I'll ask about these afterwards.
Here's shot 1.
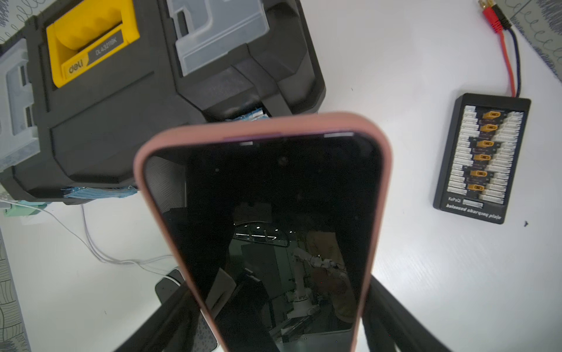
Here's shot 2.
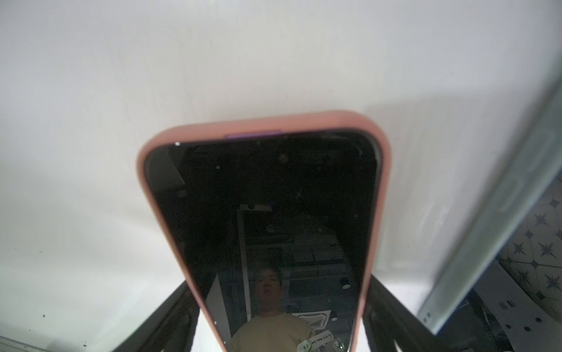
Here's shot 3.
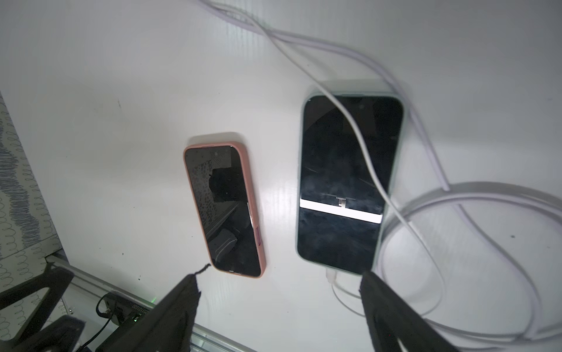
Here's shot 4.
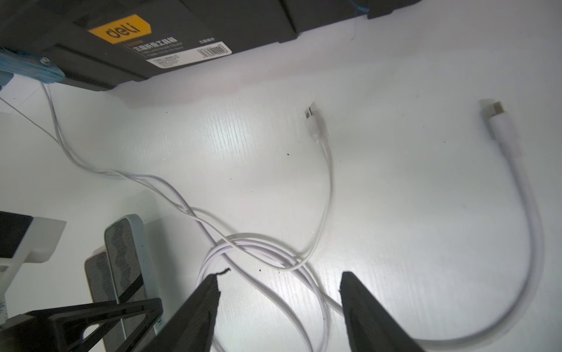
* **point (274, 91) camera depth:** 182 mm
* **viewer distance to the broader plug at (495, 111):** 124 mm
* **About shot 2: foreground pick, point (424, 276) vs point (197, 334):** Point (424, 276)
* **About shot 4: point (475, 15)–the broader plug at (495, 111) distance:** 60 mm
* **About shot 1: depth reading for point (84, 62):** 202 mm
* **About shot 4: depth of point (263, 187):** 189 mm
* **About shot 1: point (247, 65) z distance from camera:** 155 mm
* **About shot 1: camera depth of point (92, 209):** 447 mm
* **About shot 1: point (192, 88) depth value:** 168 mm
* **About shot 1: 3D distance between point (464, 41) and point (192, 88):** 360 mm
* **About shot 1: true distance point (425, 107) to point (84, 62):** 416 mm
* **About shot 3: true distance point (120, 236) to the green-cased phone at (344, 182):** 366 mm
